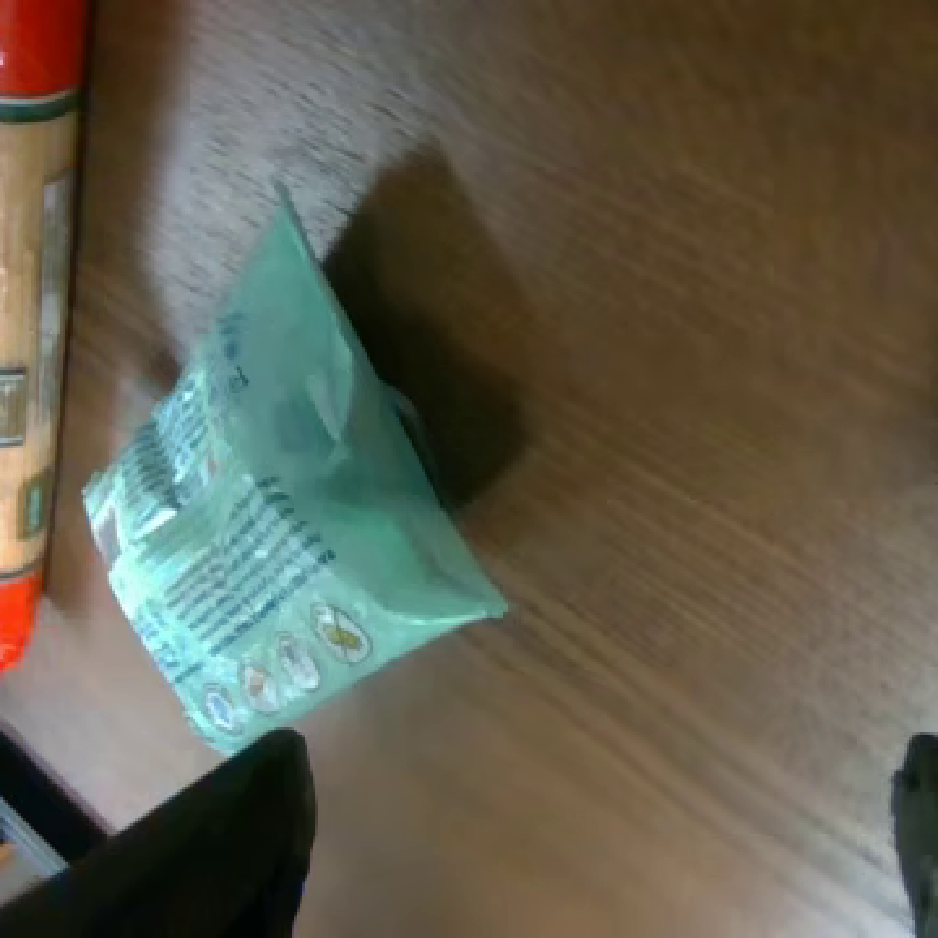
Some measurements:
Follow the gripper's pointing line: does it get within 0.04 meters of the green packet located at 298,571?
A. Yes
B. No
B
